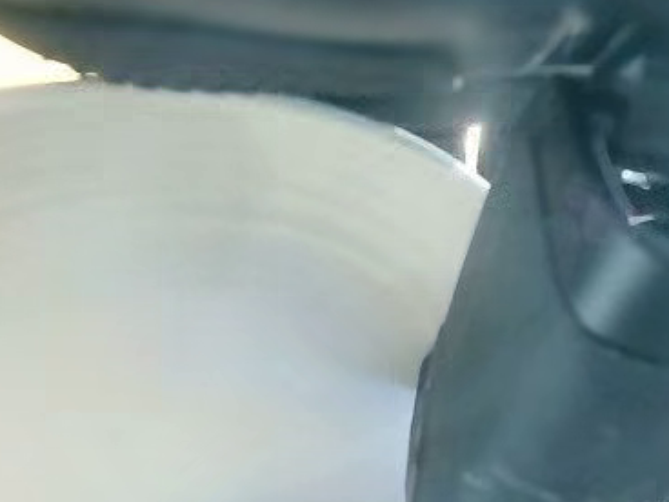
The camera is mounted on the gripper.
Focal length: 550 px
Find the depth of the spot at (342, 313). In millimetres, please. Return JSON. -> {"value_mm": 108}
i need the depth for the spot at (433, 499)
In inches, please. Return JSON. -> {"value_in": 3.4}
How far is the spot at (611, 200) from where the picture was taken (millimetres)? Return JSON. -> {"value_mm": 49}
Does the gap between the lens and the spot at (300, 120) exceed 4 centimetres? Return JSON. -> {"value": true}
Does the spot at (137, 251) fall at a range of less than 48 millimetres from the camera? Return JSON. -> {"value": false}
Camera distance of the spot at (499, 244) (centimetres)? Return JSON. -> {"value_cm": 6.4}
